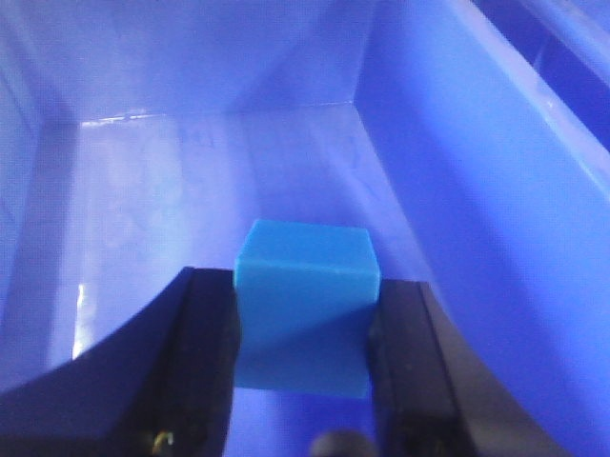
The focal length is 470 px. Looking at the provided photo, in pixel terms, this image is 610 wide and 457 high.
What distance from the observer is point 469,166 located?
1.013ft

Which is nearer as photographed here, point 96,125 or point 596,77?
point 596,77

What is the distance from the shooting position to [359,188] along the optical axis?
0.425 metres

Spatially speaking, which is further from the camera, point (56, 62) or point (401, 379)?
point (56, 62)

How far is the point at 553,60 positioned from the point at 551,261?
0.158 metres

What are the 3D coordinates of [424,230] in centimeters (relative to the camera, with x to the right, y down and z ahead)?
(10.4, 2.0, 37.6)

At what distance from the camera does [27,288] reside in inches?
13.24

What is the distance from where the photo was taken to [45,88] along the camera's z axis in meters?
0.419

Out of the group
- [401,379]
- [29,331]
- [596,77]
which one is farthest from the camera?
[29,331]

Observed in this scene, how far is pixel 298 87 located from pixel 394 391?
16.72 inches

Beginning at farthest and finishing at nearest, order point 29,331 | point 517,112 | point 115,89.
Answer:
1. point 115,89
2. point 29,331
3. point 517,112

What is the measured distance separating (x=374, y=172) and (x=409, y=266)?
4.04 inches

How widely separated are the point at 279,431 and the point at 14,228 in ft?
0.797

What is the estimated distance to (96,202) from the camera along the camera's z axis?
15.43 inches

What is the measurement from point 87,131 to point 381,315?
16.35 inches

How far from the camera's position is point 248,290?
0.104m

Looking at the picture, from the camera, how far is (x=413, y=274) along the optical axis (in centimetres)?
36.9

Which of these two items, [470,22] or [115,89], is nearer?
[470,22]

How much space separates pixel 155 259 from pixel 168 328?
28.8 centimetres

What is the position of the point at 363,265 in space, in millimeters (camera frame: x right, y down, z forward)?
(15, 13, 103)

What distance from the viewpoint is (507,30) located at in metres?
0.370

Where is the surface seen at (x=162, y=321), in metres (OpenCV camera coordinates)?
(-0.024, 0.021, 0.086)

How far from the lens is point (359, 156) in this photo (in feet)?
1.480
